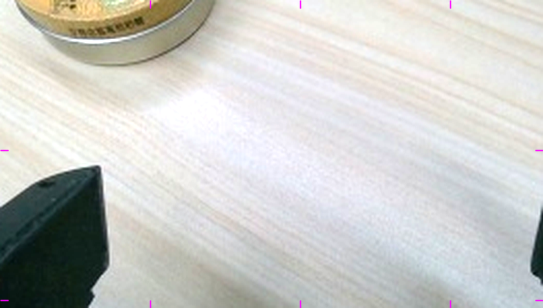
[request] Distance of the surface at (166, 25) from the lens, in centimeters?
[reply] 14.6 cm
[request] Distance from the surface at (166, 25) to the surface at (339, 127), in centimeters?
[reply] 6.5 cm
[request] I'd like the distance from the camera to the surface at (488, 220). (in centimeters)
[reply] 12.9 cm
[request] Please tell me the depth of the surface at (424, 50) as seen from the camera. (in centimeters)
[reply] 15.6 cm
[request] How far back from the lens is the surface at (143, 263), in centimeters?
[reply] 12.7 cm
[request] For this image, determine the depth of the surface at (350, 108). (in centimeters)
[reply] 14.7 cm
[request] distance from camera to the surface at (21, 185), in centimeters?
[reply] 13.8 cm
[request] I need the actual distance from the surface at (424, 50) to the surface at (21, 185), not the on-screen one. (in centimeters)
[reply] 13.9 cm
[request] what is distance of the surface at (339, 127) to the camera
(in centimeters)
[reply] 14.4 cm
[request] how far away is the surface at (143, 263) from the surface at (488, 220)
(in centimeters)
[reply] 9.9 cm
